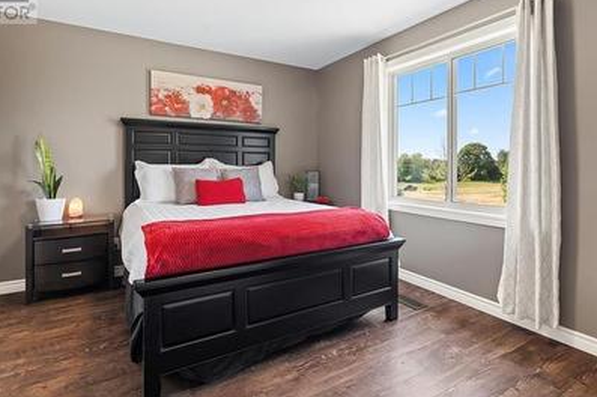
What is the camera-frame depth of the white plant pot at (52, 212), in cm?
297.1
